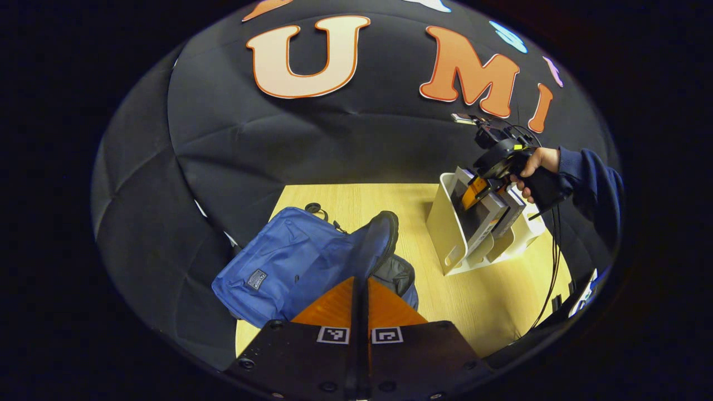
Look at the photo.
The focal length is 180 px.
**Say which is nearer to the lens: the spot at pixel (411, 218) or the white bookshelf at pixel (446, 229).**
The white bookshelf at pixel (446, 229), it seems.

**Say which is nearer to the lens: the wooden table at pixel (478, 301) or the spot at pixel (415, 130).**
The wooden table at pixel (478, 301), it seems.

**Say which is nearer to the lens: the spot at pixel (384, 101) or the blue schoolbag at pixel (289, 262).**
The blue schoolbag at pixel (289, 262), it seems.

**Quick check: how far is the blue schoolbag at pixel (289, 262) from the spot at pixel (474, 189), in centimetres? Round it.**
Straight line: 40cm.

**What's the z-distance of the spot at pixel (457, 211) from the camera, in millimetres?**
Depth: 389mm.

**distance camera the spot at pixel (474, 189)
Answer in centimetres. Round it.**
It's about 29cm away.

